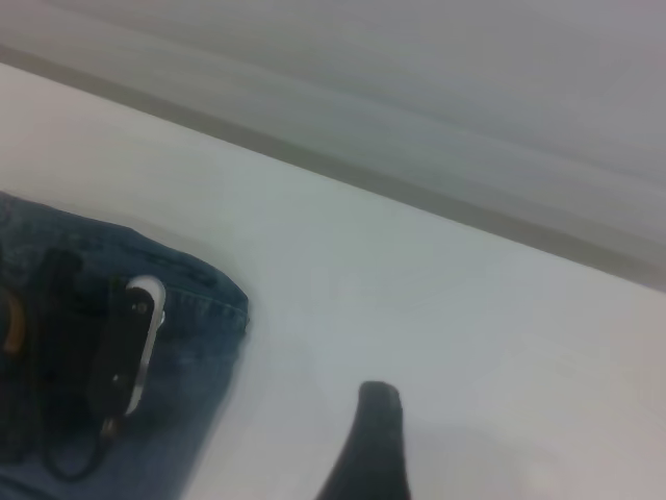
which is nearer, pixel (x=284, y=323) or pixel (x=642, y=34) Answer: Pixel (x=642, y=34).
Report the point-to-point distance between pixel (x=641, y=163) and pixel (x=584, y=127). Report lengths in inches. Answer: 2.6 inches.
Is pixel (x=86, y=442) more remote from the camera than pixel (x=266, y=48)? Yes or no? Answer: No.
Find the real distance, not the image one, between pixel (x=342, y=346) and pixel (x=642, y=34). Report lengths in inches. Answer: 13.3 inches.
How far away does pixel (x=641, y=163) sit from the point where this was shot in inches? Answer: 22.6 inches.
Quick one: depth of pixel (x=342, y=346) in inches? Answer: 22.5 inches.
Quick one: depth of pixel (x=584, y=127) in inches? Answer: 21.9 inches.
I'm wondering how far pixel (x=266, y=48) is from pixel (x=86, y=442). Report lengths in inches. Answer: 15.0 inches.
